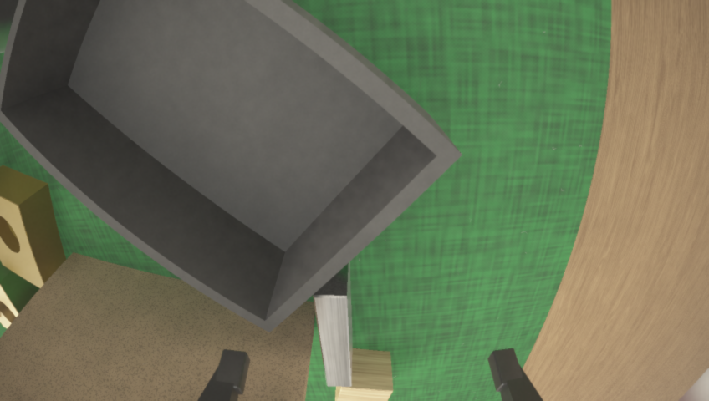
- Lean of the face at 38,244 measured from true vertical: 0 degrees
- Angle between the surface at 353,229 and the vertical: 0 degrees
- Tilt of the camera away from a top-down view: 28 degrees
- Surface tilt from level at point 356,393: 0 degrees
